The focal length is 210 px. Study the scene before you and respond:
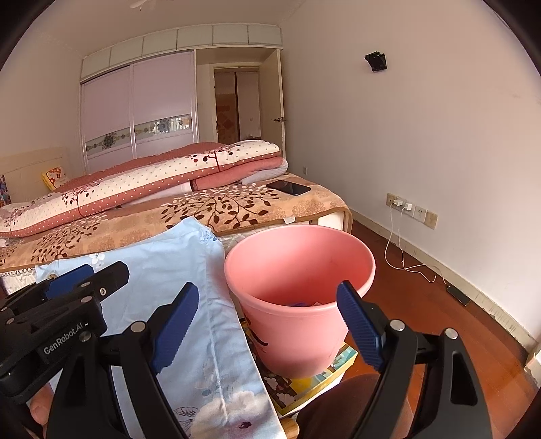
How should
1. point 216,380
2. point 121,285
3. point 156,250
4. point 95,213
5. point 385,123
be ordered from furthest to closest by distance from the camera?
point 385,123 → point 95,213 → point 156,250 → point 216,380 → point 121,285

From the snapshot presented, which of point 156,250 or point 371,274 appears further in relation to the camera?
point 156,250

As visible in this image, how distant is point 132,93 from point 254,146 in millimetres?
2552

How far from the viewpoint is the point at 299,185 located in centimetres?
69.4

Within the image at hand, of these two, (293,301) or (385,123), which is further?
(385,123)

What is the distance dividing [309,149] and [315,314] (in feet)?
7.325

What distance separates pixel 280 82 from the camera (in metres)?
2.268

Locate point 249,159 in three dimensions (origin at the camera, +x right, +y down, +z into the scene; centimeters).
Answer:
(-7.1, -26.1, 74.5)

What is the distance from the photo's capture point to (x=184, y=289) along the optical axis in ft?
0.347

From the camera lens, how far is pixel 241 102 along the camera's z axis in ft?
10.545

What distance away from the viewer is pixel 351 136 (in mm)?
1485

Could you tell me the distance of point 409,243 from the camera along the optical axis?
1115 millimetres

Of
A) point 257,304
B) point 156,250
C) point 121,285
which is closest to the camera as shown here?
point 121,285

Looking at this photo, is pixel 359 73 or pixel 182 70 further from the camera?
pixel 182 70

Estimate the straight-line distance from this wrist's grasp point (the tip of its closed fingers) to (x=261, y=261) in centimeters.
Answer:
26.1

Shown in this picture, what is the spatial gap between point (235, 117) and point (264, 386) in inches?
152.37

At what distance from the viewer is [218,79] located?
288.1 cm

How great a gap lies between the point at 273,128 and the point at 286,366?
9.897 feet

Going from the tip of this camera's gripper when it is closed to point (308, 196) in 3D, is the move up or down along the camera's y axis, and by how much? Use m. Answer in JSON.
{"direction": "up", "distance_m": 0.137}

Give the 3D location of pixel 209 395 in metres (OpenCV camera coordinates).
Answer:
(-0.055, 0.155, 0.142)

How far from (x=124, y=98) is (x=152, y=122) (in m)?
0.615

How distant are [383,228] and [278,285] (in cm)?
123.9

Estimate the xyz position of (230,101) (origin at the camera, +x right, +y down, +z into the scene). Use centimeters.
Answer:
(-67.3, -228.3, 315.7)

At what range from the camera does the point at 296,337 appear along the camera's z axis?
9.43 inches

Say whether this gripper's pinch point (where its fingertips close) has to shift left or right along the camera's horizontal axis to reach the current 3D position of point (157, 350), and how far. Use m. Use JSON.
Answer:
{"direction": "left", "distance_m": 0.047}

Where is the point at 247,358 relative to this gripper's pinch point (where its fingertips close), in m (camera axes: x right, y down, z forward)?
(-0.023, 0.096, 0.055)

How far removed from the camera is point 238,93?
122.95 inches
